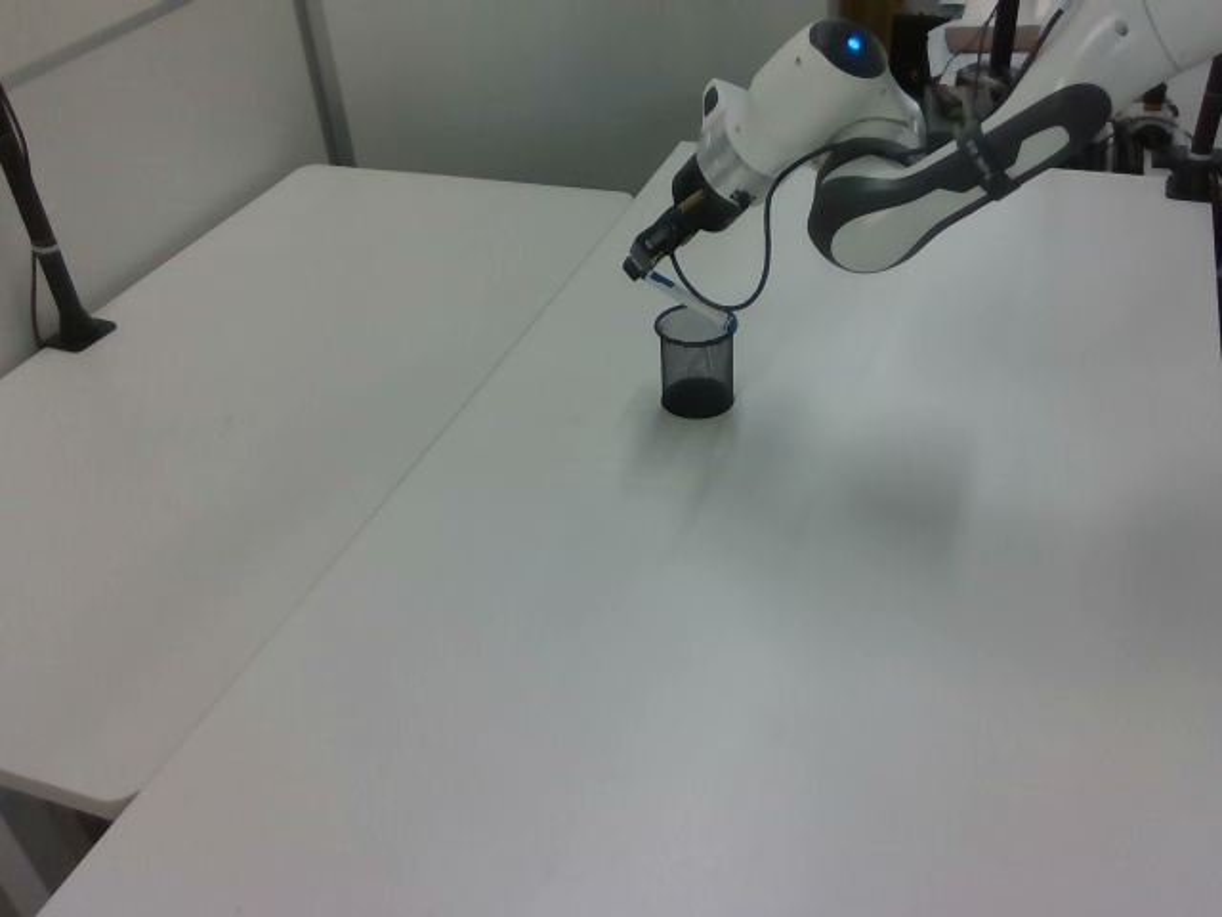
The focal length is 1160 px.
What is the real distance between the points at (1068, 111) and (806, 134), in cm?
21.7
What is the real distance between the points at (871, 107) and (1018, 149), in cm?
14.4
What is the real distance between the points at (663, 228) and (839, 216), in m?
0.22
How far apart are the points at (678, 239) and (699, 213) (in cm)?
5.8
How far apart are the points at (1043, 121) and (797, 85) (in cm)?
20.3
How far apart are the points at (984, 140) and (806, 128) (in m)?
0.15
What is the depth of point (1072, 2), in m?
0.91
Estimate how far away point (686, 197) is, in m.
1.13
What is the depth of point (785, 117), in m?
1.01
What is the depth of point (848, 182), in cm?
99.7
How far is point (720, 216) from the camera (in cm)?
113.0
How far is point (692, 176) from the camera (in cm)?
111.5
